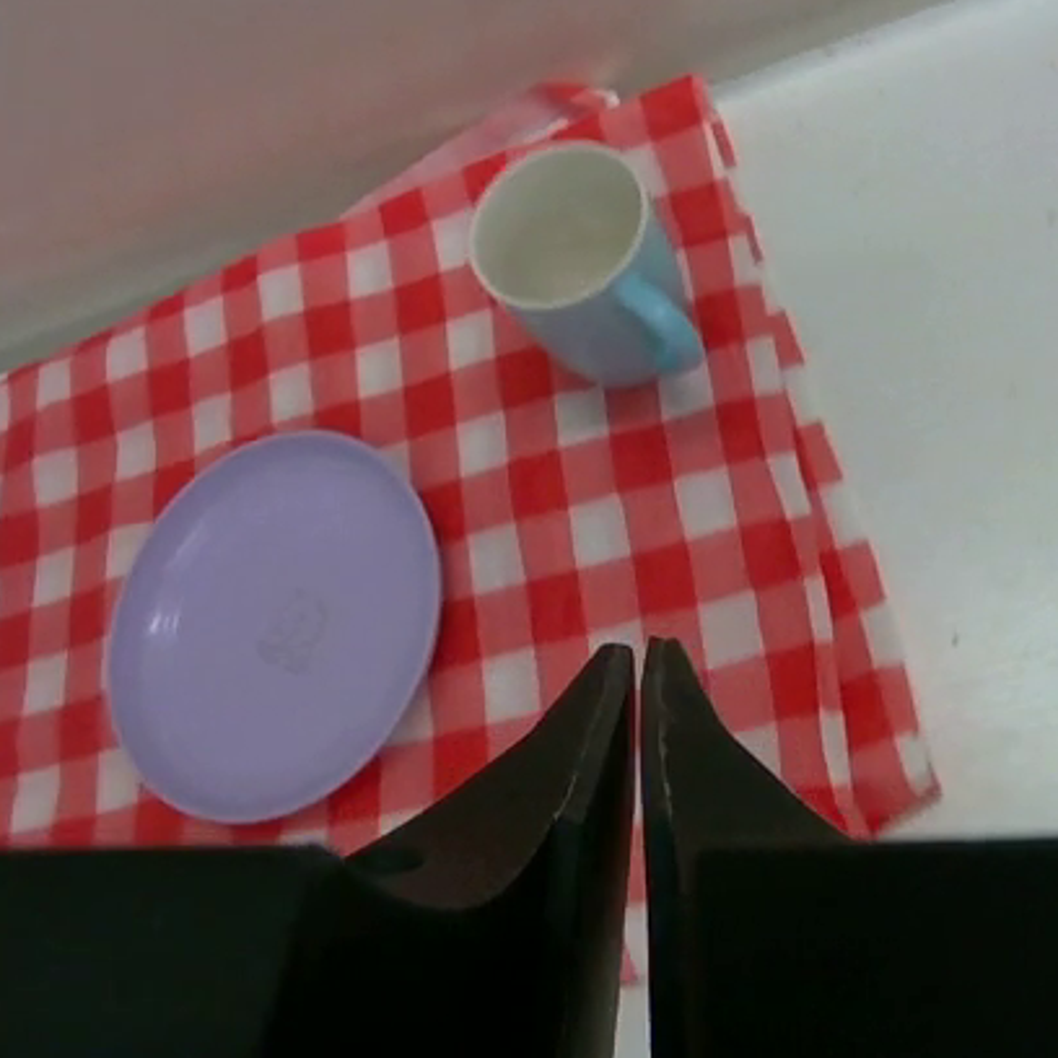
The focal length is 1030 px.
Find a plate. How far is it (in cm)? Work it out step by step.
Pixel: (270, 641)
Edges: (183, 810), (365, 446)
Apparent size = sqrt((365 - 183)**2 + (810 - 446)**2) = 407 px
True size ~ 19.5 cm
Distance = focal length * true size / apparent size = 1030 * 19.5 / 407 = 49.3 cm
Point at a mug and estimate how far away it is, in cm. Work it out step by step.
Pixel: (571, 250)
Edges: (527, 157), (629, 384)
Apparent size = sqrt((629 - 527)**2 + (384 - 157)**2) = 249 px
True size ~ 11.2 cm
Distance = focal length * true size / apparent size = 1030 * 11.2 / 249 = 46.3 cm
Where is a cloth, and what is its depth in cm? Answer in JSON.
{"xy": [675, 509], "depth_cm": 48.1}
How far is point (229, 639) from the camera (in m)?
0.529
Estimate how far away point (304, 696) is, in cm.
50.6
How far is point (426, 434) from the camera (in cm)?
53.6
